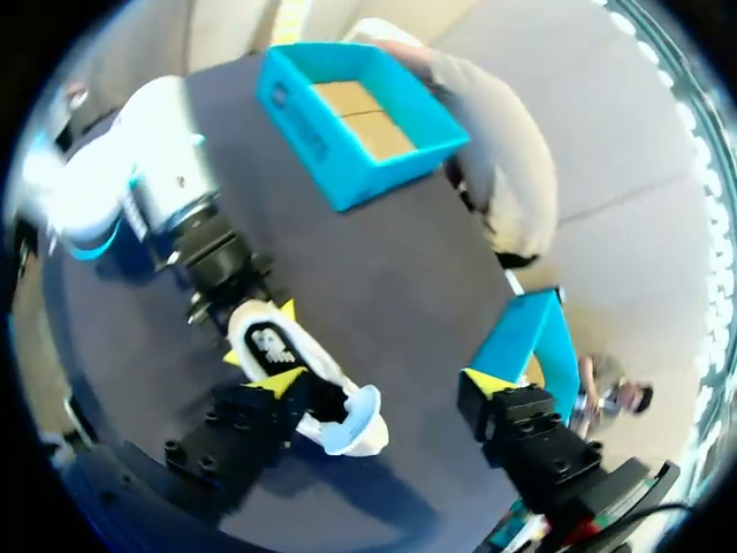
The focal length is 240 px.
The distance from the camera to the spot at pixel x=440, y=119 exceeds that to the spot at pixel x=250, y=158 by 102 millimeters.
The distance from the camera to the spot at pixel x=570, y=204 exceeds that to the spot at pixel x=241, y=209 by 831 millimeters.
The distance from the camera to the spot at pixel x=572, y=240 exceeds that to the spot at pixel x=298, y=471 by 1002 millimeters.
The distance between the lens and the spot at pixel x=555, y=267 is 1505 millimeters.
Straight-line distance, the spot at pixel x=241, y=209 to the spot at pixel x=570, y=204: 1689 millimeters.
